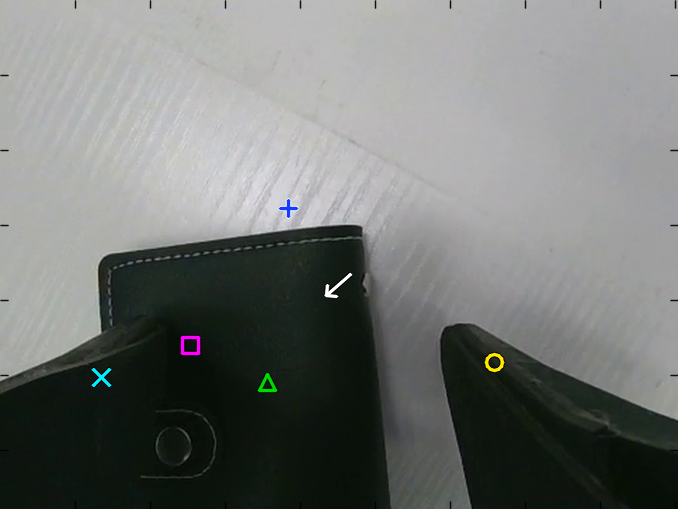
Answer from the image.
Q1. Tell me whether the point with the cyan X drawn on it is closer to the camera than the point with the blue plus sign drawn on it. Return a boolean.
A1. true

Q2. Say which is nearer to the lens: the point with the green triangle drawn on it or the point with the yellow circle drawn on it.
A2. The point with the yellow circle drawn on it is closest.

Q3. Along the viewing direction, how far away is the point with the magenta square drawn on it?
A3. Estimated at 5.2 in.

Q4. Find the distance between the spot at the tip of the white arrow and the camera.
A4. Close to 5.2 in.

